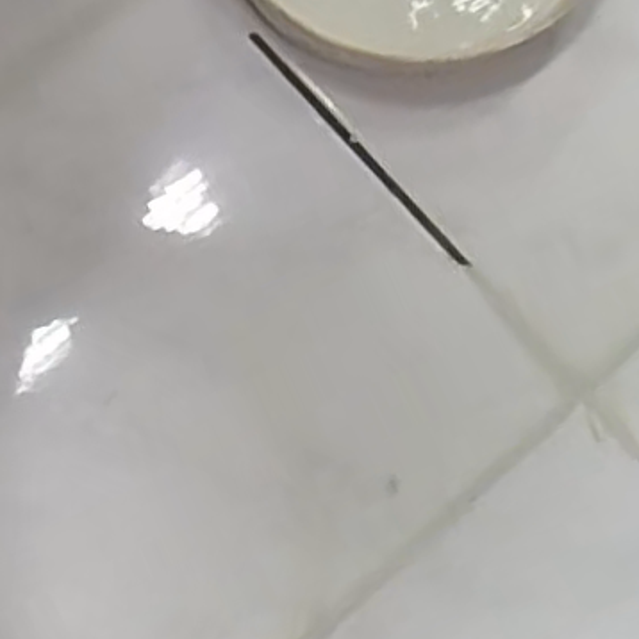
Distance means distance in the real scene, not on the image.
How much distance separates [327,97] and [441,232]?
0.089m

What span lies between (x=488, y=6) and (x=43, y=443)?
0.303 metres

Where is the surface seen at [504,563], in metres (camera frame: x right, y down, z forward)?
(0.084, 0.112, 0.507)

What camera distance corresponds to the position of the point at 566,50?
531mm

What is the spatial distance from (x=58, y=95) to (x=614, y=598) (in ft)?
1.178

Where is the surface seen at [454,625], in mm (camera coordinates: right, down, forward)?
(60, 140, 502)

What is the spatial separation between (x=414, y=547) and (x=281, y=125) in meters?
0.214

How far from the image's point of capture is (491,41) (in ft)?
1.639

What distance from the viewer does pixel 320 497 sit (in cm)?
50.6

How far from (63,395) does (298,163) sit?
16.5cm

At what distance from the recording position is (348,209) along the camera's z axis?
1.728 ft

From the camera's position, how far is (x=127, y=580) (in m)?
0.492

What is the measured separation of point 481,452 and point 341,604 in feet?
0.318

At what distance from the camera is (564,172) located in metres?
0.526

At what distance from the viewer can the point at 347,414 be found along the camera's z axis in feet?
1.682

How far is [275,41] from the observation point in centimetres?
52.2

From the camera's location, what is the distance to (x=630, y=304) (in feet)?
1.717

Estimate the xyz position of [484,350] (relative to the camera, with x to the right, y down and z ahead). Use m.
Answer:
(0.078, 0.014, 0.518)
